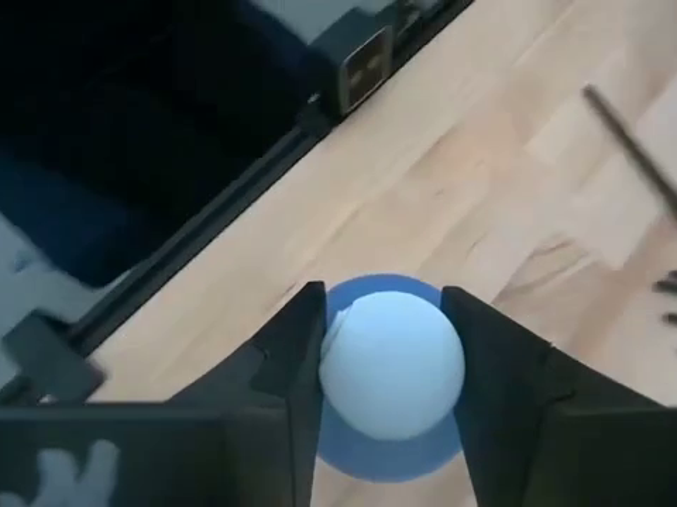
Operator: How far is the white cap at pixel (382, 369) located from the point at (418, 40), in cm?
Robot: It's about 31.0 centimetres.
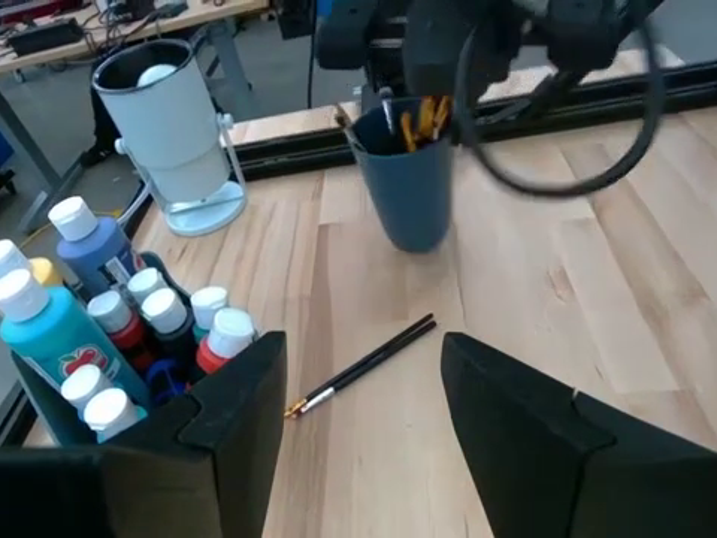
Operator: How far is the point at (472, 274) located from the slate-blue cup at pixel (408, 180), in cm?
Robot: It's about 11.8 centimetres.
